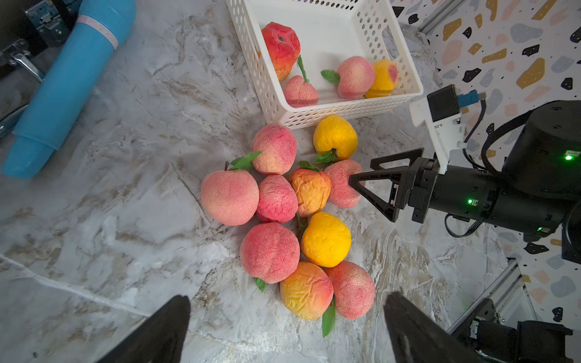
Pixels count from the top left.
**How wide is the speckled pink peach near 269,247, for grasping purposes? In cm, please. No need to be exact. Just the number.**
7

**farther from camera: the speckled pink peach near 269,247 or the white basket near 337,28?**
white basket

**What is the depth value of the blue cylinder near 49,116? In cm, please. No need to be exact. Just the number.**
20

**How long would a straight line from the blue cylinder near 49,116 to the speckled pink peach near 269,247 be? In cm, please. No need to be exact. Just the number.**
25

